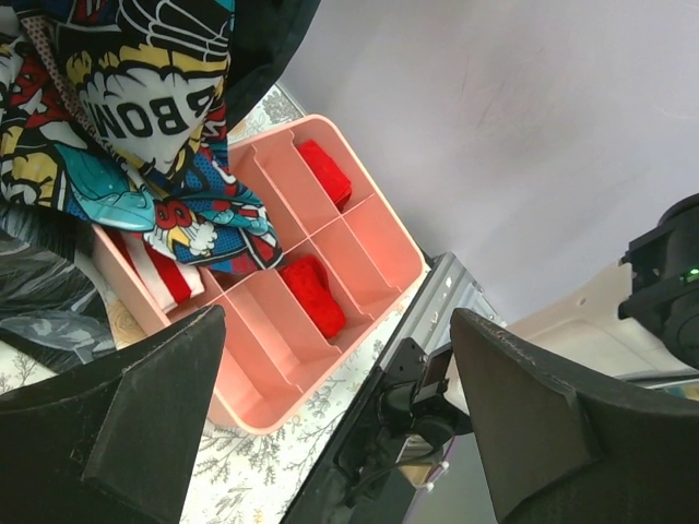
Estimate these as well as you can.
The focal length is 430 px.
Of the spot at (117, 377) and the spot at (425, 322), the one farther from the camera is the spot at (425, 322).
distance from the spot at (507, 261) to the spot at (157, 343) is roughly 63 centimetres
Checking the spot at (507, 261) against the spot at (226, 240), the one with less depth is the spot at (226, 240).
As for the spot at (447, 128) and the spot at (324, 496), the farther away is the spot at (447, 128).
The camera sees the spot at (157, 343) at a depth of 11 centimetres.
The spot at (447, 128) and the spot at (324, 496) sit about 47 centimetres from each other.
